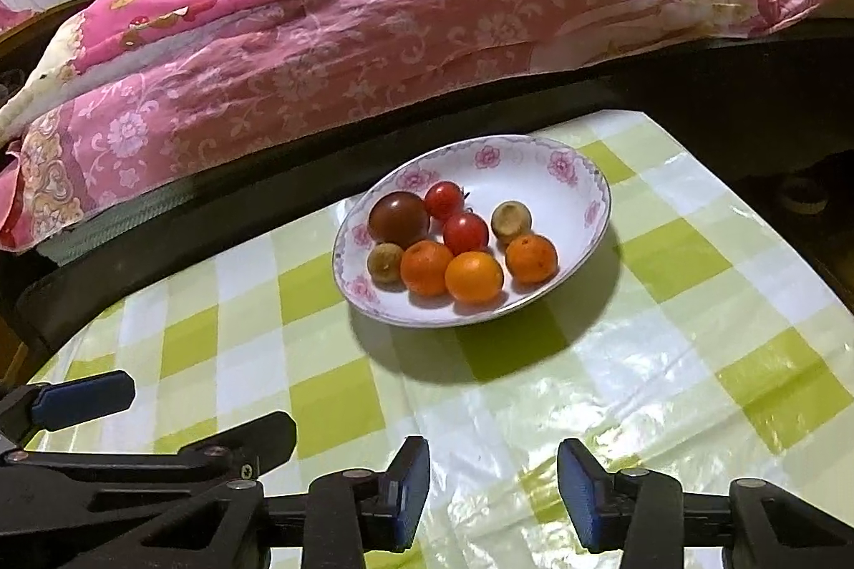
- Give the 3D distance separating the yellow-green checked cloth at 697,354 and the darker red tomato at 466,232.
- approx 15.8 centimeters
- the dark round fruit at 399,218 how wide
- Around 4.1 centimeters across.
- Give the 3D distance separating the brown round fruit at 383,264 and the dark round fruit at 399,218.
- My estimate is 3.4 centimeters.
